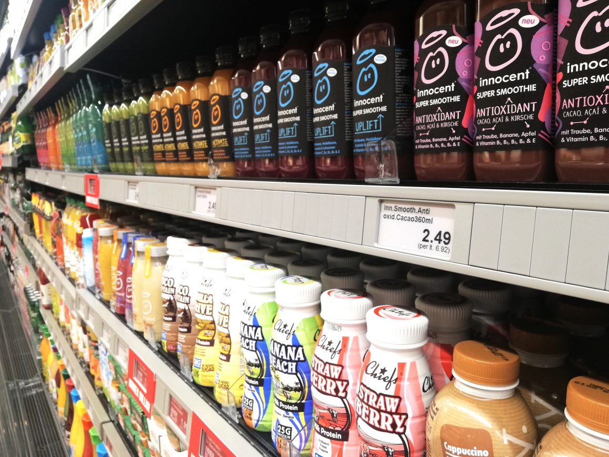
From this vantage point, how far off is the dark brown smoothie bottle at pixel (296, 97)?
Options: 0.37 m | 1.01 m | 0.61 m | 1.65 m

0.61 m

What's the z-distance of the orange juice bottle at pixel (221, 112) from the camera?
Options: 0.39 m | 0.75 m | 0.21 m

0.75 m

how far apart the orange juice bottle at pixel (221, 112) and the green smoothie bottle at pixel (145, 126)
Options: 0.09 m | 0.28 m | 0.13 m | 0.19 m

0.28 m

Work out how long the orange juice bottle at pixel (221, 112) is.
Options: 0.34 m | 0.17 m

0.17 m

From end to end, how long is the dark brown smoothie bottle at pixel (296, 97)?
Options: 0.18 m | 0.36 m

0.18 m

